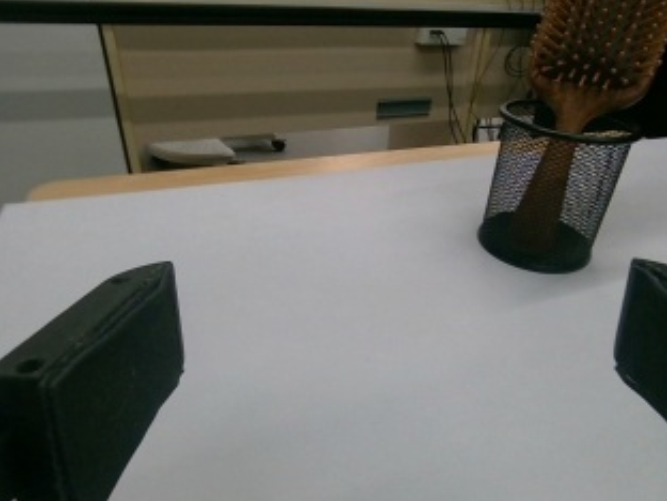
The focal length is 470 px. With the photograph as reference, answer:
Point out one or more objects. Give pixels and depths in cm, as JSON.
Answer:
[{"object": "cup", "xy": [550, 198], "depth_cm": 29.3}]

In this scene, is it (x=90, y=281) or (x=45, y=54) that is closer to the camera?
(x=90, y=281)

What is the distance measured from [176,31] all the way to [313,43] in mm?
390

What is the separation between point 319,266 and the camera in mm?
315

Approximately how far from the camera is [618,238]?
1.188 ft

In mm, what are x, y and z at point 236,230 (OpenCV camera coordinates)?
(-73, -15, 354)

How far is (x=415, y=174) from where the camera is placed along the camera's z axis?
0.462 m

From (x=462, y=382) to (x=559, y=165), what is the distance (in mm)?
148

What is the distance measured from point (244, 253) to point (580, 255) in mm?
233

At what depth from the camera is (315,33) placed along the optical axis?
4.554 ft

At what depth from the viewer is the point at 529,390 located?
225 mm

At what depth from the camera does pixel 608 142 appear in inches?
10.48

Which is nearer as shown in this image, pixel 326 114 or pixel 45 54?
pixel 45 54

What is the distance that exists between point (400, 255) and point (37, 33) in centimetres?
122.0

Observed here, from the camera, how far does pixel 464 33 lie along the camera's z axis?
1535mm

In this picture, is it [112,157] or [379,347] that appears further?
[112,157]

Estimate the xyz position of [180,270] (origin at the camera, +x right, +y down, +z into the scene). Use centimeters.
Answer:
(-9.9, 1.3, 30.6)

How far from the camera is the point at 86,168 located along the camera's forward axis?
132.3cm
